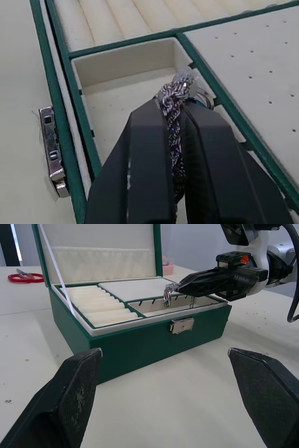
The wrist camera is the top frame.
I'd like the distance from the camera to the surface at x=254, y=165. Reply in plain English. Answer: I'd say 7.3 cm.
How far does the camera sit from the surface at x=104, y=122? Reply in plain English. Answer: Around 14.5 cm.
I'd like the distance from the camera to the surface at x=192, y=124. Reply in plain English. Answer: That's 8.1 cm.
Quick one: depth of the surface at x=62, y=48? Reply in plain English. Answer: It's roughly 15.5 cm from the lens.
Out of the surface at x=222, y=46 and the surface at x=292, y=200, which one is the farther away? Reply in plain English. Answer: The farther one is the surface at x=222, y=46.
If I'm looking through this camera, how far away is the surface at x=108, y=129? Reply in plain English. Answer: Maybe 14.3 cm.
